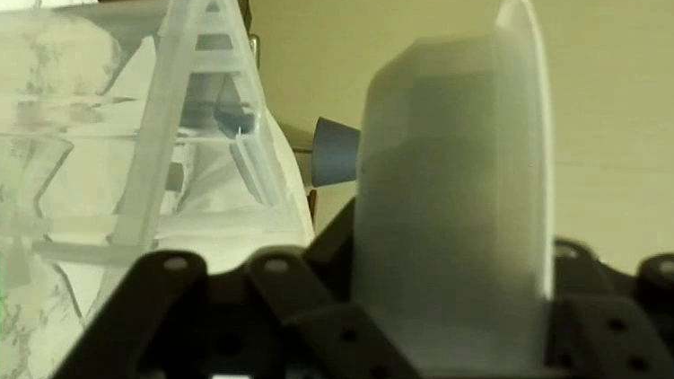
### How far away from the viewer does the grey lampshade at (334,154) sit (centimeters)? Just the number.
182.9

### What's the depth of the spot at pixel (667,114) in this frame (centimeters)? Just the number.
207.3

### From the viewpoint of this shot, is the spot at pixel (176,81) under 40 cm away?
Yes.

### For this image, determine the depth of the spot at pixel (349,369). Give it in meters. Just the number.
0.089

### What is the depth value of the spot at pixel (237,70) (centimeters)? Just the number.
27.1

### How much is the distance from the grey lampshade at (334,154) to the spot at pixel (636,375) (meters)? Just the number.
1.745

